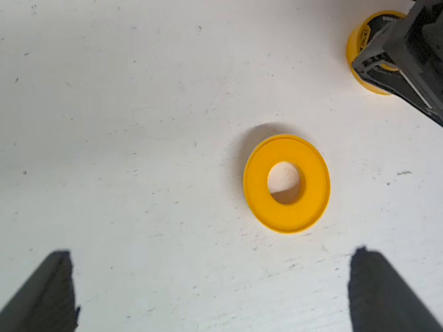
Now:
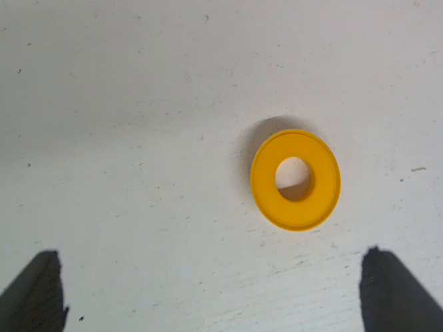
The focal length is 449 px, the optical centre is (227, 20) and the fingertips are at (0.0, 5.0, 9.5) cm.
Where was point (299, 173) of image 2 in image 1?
[290, 178]
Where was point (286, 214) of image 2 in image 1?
[278, 217]
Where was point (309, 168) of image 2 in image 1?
[300, 172]
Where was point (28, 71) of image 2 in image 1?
[25, 81]
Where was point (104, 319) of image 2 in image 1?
[100, 325]
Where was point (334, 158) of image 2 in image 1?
[324, 162]
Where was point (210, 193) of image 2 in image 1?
[204, 199]
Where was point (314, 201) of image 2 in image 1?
[304, 204]
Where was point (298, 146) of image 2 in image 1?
[288, 151]
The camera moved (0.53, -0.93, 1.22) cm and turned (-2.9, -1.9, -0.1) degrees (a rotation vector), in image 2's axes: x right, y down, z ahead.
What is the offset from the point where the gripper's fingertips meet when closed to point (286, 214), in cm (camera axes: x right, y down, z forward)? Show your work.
Match in image 1: (278, 217)
Lens distortion: small
With the camera's turn undone = (278, 217) rotated by (2.9, 1.9, 0.1) degrees = (292, 191)
Shift in y = 191 - 214 = -23 px
Pixels from centre = 191 - 20 = 171 px
Depth = (focal length * move down - pixels from centre * move ahead) / shift = (449 * (-0.93) - 171 * 1.22) / (-23) = (-417.57 - 208.62) / (-23) = -626.19 / (-23) = 27.2 cm
Right of the camera ~ 3.5 cm
Down from the camera ~ 11.0 cm
From the fingertips = (right, down, depth) - fingertips = (3.5, 11.0, 27.2) - (0.0, 5.0, 9.5) = (3.5, 6.0, 17.7) cm
Between the fingers? no
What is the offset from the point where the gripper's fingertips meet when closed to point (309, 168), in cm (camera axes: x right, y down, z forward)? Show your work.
Match in image 1: (300, 172)
Lens distortion: small
With the camera's turn undone = (300, 172) rotated by (2.9, 1.9, 0.1) degrees = (314, 148)
Shift in y = 148 - 168 = -20 px
Pixels from centre = 148 - 20 = 128 px
Depth = (focal length * move down - pixels from centre * move ahead) / shift = (449 * (-0.93) - 128 * 1.22) / (-20) = (-417.57 - 156.16) / (-20) = -573.73 / (-20) = 28.7 cm
Right of the camera ~ 5.2 cm
Down from the camera ~ 8.9 cm
From the fingertips = (right, down, depth) - fingertips = (5.2, 8.9, 28.7) - (0.0, 5.0, 9.5) = (5.2, 3.9, 19.2) cm
Between the fingers? no
